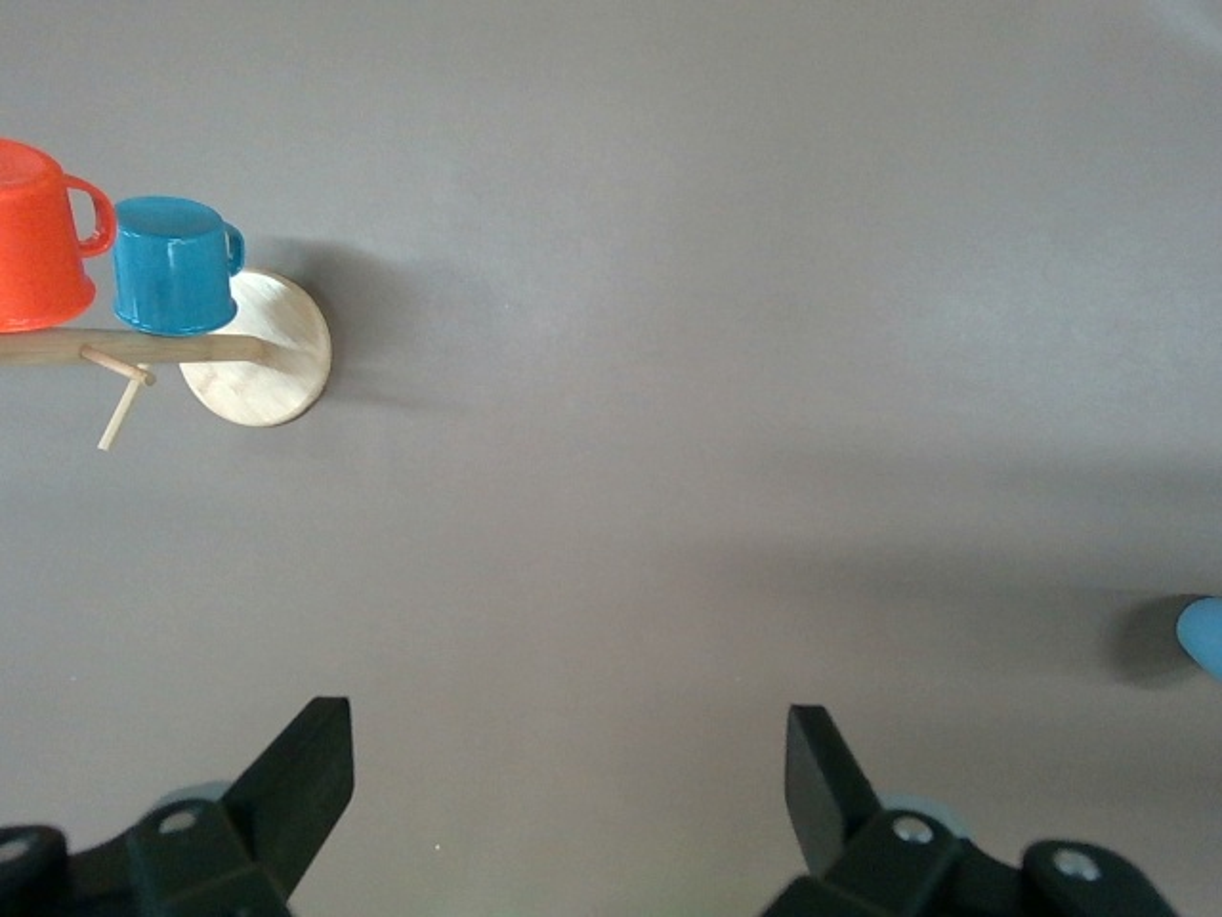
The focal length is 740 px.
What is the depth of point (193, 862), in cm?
10.1
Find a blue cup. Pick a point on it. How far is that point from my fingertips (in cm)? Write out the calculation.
Where the fingertips would meet: pixel (570, 746), depth ≈ 16.4 cm
Blue cup: pixel (180, 253), depth ≈ 46.4 cm
Forward = object depth - fingertip depth = 46.4 - 16.4 = 30.0 cm
Right of the fingertips ≈ -26.5 cm
Down from the fingertips ≈ -19.7 cm
Total distance = sqrt(forward^2 + right^2 + down^2) = sqrt(30.0^2 + (-26.5)^2 + (-19.7)^2) = 44.6 cm
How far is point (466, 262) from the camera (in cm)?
60.9
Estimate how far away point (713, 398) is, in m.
0.616
